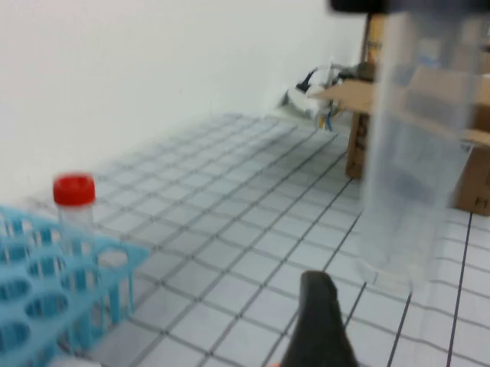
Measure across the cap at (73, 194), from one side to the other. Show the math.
Real size ≈ 2.4 cm
Edge pixels: (72, 174), (75, 206)
Apparent size = √((75 - 72)² + (206 - 174)²) = 32 px
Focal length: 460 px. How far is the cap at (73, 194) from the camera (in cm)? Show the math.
Distance = focal length × real size / apparent size = 460 × 2.4 / 32 = 34.5 cm
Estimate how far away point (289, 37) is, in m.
1.16
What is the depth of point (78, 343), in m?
0.33
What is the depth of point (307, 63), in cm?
132.3
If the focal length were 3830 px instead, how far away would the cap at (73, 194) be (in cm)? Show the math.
Distance = focal length × real size / apparent size = 3830 × 2.4 / 32 = 287.2 cm
